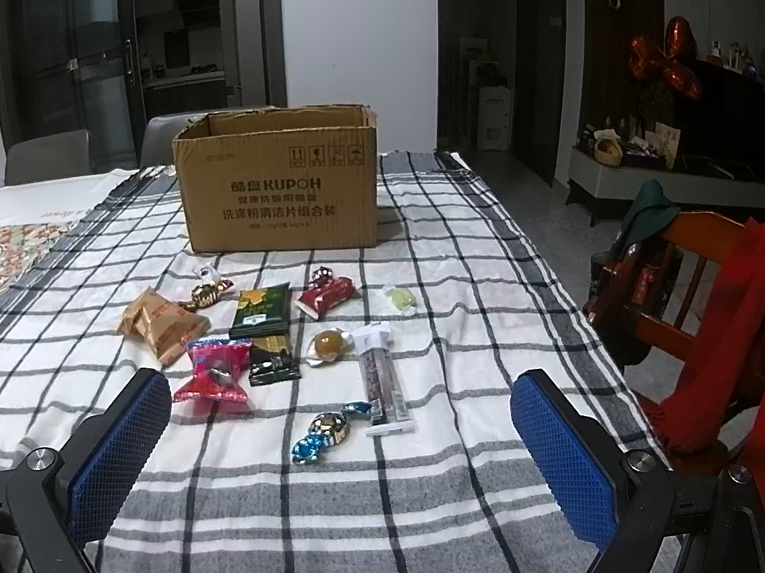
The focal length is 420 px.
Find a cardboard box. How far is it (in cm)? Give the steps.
Location: (261, 177)
Endpoints: (179, 182), (375, 175)
Size in pixels = sqrt((375 - 179)^2 + (182 - 175)^2) = 196 px
True size: about 22.9 cm
Distance from the camera = focal length * true size / size in pixels = 420 * 22.9 / 196 = 49.1 cm
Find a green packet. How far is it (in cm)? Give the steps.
Location: (261, 314)
Endpoints: (234, 314), (289, 308)
Size in pixels = sqrt((289 - 234)^2 + (314 - 308)^2) = 55 px
True size: about 5.1 cm
Distance from the camera = focal length * true size / size in pixels = 420 * 5.1 / 55 = 38.9 cm
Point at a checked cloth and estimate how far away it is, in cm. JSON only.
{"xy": [430, 542], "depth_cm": 19.2}
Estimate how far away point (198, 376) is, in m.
0.29
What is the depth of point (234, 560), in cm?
18.3
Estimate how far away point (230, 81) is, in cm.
177.8
